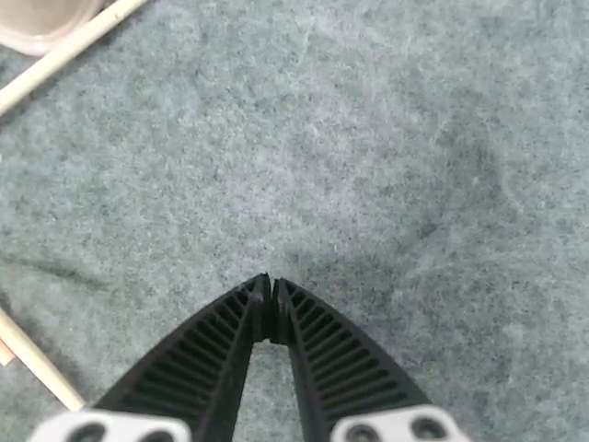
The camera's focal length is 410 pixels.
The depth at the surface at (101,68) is 6.1 inches.
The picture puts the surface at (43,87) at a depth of 6.0 inches.
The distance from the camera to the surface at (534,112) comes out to 6.6 inches.
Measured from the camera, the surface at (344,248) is 5.9 inches away.
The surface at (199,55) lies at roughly 6.3 inches from the camera.
